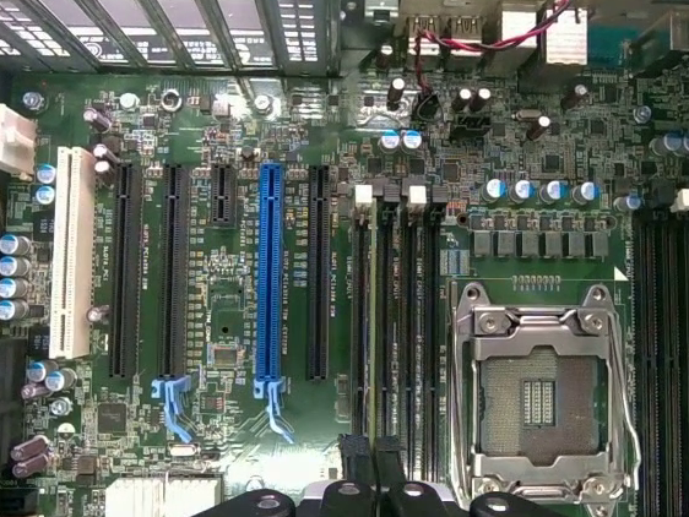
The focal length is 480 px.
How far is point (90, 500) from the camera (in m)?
0.204
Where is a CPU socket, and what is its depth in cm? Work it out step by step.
Location: (542, 431)
Edges: (450, 401), (629, 403)
Span in the image = √((629 - 450)² + (403 - 401)²) = 179 px
Physical span ≈ 7.8 cm
Depth = focal length · physical span / span in the image = 480 · 7.8 / 179 = 20.9 cm
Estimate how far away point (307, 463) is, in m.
0.207
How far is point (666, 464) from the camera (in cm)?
20.9
